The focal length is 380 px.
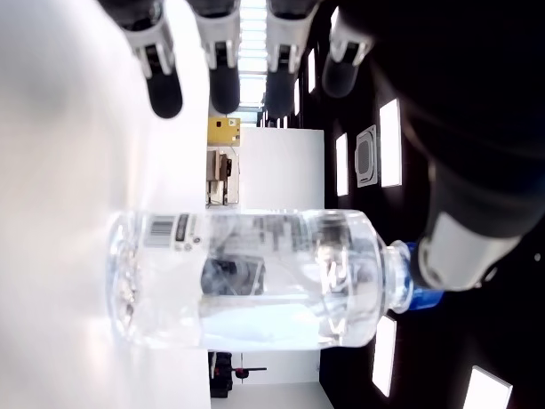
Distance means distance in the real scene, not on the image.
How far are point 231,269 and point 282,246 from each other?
22mm

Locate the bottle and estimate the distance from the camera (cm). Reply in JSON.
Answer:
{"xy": [249, 278], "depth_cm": 13.8}

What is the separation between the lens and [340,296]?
0.14m

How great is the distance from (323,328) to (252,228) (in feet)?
0.17

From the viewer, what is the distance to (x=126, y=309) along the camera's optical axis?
0.13 meters

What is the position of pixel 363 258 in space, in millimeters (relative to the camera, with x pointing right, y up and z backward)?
(36, -22, -146)

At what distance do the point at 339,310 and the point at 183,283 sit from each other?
6.1cm

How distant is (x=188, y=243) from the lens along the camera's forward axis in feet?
0.47

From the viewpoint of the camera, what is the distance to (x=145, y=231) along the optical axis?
0.474 feet

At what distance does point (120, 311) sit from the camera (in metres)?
0.13

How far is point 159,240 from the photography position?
142 mm

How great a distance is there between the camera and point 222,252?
0.14 meters

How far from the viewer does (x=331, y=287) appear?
0.14 meters

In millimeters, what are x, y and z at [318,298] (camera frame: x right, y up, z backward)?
(18, -36, -140)

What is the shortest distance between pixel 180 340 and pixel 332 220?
8.2cm
